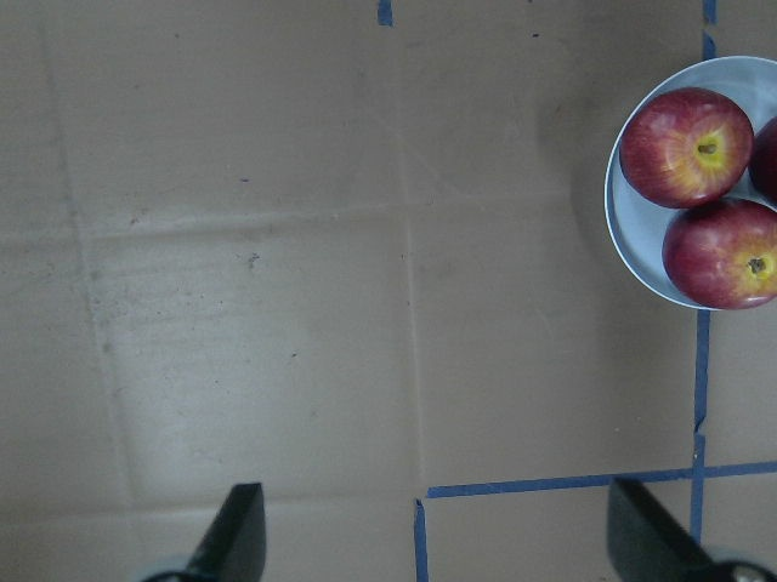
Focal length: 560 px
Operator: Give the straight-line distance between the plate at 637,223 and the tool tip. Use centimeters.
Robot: Approx. 33.3 centimeters.
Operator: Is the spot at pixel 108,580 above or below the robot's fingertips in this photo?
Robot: Below.
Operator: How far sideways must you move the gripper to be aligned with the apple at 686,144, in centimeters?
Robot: Right by 17.2 centimeters.
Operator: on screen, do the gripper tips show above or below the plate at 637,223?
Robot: Below.
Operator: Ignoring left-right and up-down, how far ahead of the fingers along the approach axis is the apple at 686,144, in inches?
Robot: Approx. 8.2 inches.
